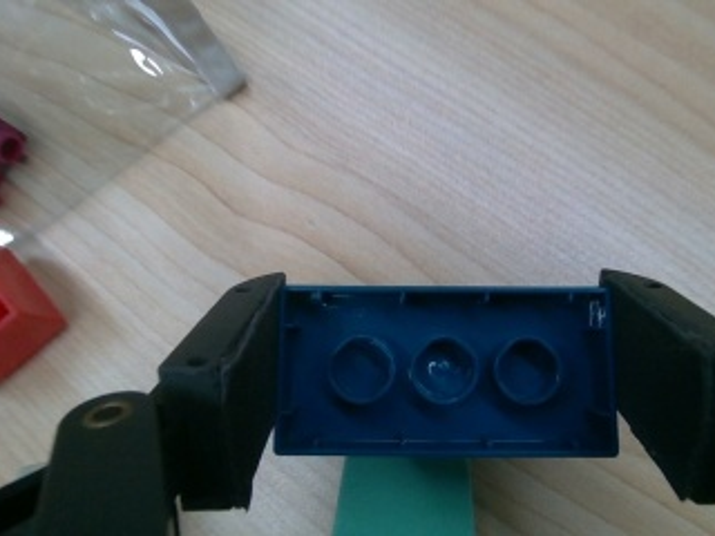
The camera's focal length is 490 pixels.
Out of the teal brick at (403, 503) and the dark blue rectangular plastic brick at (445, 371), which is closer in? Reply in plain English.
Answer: Looking at the teal brick at (403, 503) and the dark blue rectangular plastic brick at (445, 371), what sits nearer the lens is the dark blue rectangular plastic brick.
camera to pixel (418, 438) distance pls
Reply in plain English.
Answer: Measured from the camera, pixel (418, 438) is 77 mm away.
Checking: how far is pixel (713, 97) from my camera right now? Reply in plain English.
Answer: From the lens, pixel (713, 97) is about 147 mm away.
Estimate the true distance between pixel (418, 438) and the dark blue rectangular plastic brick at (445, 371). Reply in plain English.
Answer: The distance of pixel (418, 438) from the dark blue rectangular plastic brick at (445, 371) is about 11 mm.
